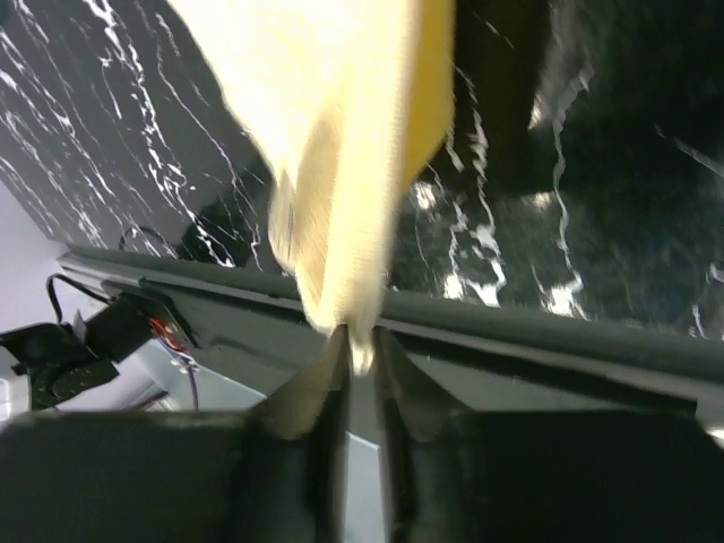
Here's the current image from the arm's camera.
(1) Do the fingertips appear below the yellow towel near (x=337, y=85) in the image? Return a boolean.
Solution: True
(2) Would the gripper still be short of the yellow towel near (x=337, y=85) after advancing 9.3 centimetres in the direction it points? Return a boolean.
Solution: False
